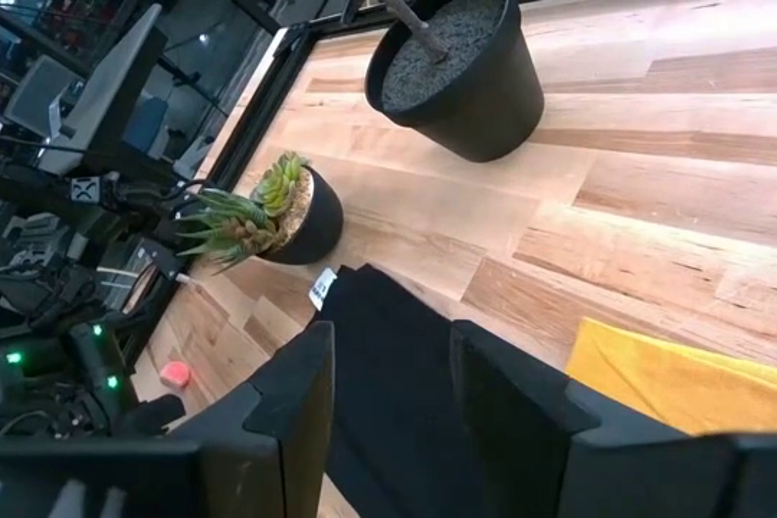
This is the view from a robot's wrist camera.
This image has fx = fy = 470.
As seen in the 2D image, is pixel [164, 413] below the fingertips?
Yes
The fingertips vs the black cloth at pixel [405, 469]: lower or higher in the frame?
Higher
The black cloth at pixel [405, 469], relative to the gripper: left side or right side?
Right
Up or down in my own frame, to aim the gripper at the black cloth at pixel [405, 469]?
Down
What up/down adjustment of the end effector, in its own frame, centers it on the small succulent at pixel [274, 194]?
Down by 44 mm
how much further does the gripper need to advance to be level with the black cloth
142 mm
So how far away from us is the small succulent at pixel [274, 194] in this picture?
448 mm
